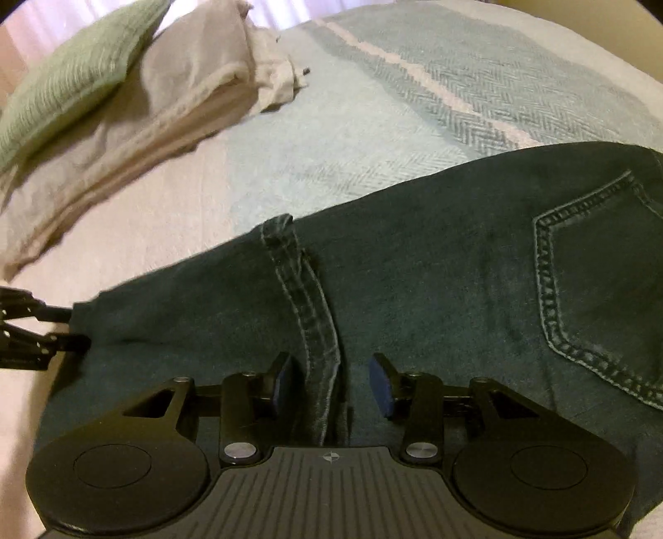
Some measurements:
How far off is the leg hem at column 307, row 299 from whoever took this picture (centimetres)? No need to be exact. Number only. 14
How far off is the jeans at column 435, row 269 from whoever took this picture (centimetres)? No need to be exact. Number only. 13
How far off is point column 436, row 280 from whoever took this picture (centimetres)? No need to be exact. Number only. 13
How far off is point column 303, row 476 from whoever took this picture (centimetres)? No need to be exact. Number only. 5
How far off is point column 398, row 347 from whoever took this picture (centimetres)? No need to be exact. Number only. 12
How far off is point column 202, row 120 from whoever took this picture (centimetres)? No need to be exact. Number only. 34
